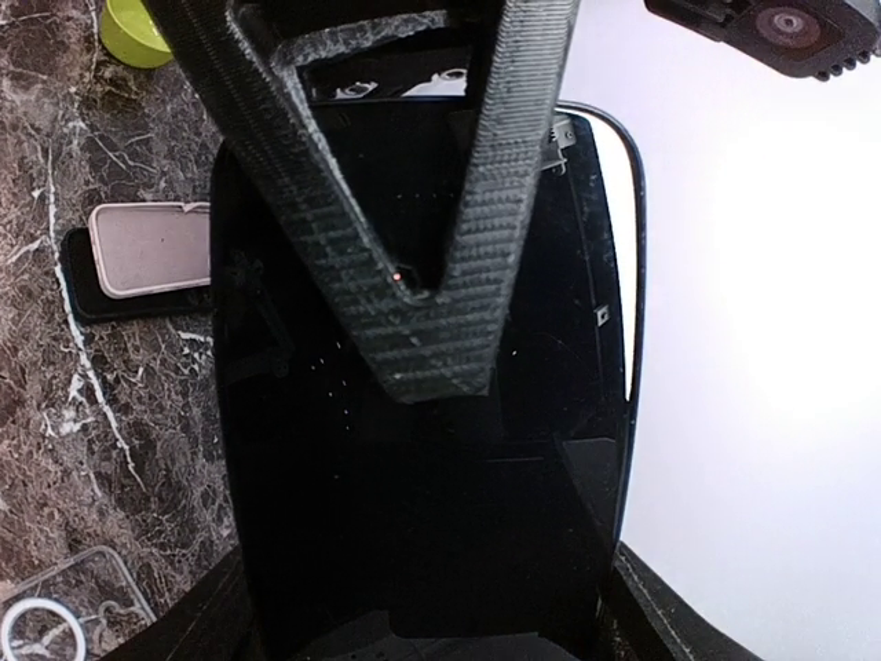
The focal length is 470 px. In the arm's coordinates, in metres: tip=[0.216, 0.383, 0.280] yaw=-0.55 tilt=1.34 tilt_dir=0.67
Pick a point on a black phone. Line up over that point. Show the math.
Black phone: at (412, 481)
Spot straight below the gripper: (429, 571)
Gap right in the picture ≈ -0.027 m
Gap up in the picture ≈ 0.009 m
Picture right, in the arm's axes = (cos(yaw), sin(yaw)) = (cos(-0.55), sin(-0.55)) = (0.853, -0.523)
Picture up, in the arm's axes = (-sin(yaw), cos(yaw)) = (0.523, 0.853)
Move = gap right × picture right + gap up × picture up = -0.027 × (0.853, -0.523) + 0.009 × (0.523, 0.853) = (-0.018, 0.022) m
Goal = tip + move = (0.216, 0.383) + (-0.018, 0.022) = (0.198, 0.405) m
Length of the move = √((-0.018)² + 0.022²) = 0.028 m
Already lined up (within 0.02 m)? 0.028 ≥ 0.02, so no
